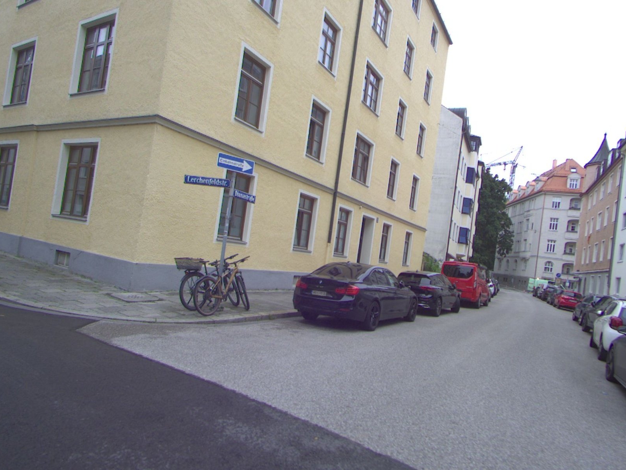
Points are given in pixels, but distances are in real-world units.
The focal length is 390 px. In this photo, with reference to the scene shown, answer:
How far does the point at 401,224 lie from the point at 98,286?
54.3 ft

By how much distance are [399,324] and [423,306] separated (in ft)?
9.13

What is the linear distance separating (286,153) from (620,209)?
35.1m

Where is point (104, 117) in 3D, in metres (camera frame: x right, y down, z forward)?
(-5.35, -2.90, 10.35)

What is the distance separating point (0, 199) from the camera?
13.7 meters

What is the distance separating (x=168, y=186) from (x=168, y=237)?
3.94 ft

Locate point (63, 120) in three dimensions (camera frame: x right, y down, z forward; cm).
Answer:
(-707, -314, 1152)

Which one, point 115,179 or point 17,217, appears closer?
point 115,179

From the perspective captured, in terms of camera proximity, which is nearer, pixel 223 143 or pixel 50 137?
pixel 223 143

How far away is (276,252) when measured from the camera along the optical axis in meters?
13.1

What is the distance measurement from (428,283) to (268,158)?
21.3ft

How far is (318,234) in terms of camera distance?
1509 centimetres

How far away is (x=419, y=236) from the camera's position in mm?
25113

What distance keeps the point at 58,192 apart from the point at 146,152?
160 inches

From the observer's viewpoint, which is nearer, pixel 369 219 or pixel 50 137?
pixel 50 137

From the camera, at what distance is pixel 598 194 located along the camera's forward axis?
4333cm

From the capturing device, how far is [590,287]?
41.6 m

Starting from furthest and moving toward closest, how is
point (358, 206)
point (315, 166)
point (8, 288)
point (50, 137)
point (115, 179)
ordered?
point (358, 206)
point (315, 166)
point (50, 137)
point (115, 179)
point (8, 288)

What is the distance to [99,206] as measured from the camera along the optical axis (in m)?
10.1

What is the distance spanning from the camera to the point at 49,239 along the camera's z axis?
11.3 meters

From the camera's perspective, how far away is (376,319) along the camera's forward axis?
8.54 metres

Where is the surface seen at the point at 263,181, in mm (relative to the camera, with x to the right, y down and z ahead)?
(-1535, -1588, 12215)

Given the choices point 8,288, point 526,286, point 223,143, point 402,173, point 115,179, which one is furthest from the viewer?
point 526,286
